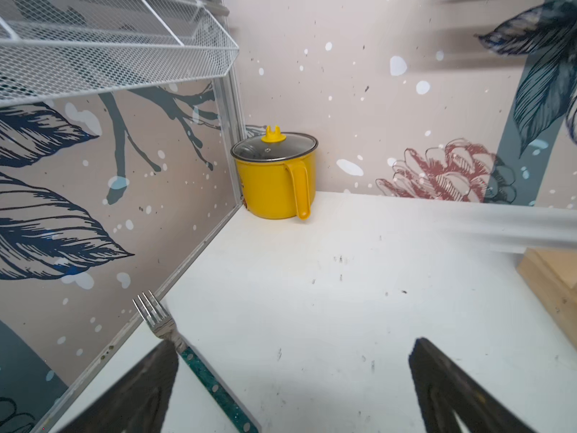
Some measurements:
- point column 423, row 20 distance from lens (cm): 40.6
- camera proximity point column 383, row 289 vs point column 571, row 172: point column 383, row 289
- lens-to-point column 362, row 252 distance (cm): 39.3
